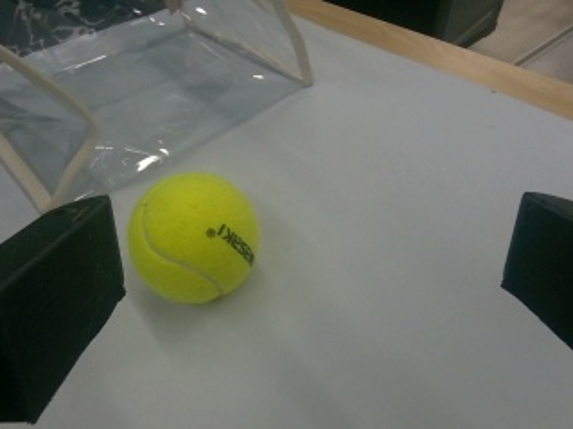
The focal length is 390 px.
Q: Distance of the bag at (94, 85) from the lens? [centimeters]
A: About 37.8cm.
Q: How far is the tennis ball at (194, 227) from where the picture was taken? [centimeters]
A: Approximately 17.2cm.
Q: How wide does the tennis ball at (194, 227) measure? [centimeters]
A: The tennis ball at (194, 227): about 6.1cm.
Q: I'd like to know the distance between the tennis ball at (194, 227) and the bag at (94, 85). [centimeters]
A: Roughly 28.5cm.
